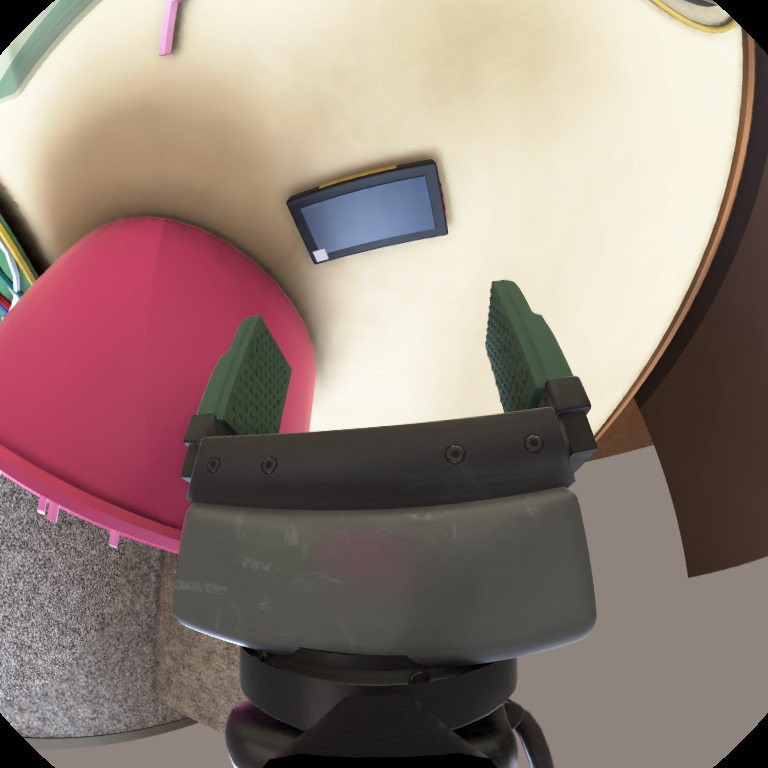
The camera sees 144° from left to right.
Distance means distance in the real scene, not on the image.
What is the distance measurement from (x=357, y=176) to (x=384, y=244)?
5.8 centimetres

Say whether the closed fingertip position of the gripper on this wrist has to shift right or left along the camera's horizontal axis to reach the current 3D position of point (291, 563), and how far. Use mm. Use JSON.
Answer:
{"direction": "left", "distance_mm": 16}

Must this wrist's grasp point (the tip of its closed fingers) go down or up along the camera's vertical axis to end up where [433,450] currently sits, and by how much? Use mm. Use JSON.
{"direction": "down", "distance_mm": 38}

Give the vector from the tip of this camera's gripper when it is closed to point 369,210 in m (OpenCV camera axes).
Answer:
(-0.008, -0.100, 0.063)

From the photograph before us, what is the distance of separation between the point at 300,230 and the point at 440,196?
106 millimetres

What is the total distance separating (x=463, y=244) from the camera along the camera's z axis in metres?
0.230

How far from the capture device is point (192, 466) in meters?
0.079

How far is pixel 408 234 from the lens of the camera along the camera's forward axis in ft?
0.690

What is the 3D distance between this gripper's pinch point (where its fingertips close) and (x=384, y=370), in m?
0.232

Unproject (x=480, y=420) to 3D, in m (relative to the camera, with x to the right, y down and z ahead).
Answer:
(0.022, 0.008, 0.066)

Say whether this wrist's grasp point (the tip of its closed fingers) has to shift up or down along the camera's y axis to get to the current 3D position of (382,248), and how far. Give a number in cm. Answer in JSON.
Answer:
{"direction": "up", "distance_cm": 8.8}

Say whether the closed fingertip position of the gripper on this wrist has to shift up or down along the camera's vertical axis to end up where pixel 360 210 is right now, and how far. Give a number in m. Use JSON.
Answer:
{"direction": "up", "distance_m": 0.100}

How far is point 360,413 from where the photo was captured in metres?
0.437

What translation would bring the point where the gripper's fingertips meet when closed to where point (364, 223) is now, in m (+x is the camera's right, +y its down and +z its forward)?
(-0.012, -0.093, 0.072)

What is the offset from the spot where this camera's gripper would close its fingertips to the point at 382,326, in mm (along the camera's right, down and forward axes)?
(1, -34, 176)

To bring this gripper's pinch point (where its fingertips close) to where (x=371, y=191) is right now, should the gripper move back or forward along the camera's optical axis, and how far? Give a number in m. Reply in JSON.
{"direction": "forward", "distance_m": 0.052}

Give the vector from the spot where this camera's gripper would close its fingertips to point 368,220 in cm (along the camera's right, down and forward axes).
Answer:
(-0.9, -9.5, 7.0)

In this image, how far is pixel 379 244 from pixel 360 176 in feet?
0.185

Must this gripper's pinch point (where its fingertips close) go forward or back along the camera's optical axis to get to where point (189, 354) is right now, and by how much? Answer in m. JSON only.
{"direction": "forward", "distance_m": 0.022}

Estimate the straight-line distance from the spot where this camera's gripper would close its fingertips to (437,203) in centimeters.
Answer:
12.8
